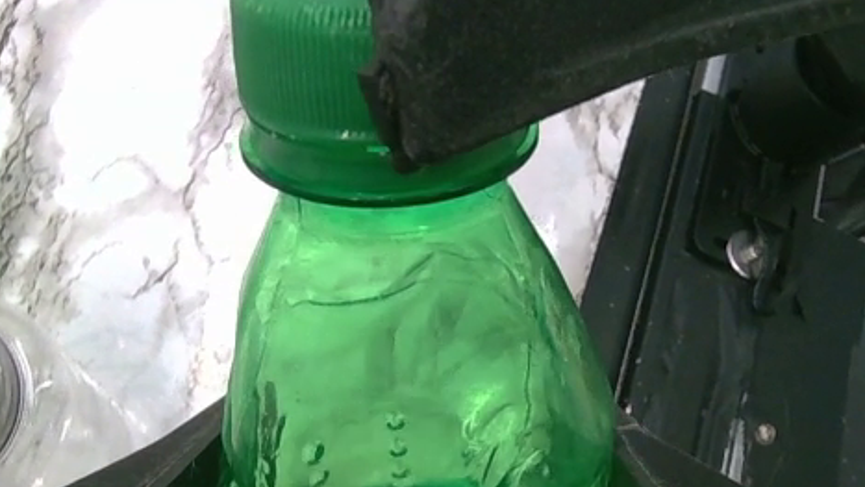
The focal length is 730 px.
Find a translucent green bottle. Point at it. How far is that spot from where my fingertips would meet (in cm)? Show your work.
Where the fingertips would meet: pixel (416, 400), depth ≈ 14.9 cm
Translucent green bottle: pixel (415, 467), depth ≈ 8.5 cm
Ahead = object depth − fingertip depth = 8.5 − 14.9 = -6.4 cm
Right of the fingertips ≈ 0.3 cm
Down from the fingertips ≈ 0.0 cm
Distance = √(ahead² + right² + down²) = √((-6.4)² + 0.3² + 0.0²) = 6.4 cm
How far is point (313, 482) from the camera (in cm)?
8.8
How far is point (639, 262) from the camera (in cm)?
39.0
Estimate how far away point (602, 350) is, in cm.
36.9
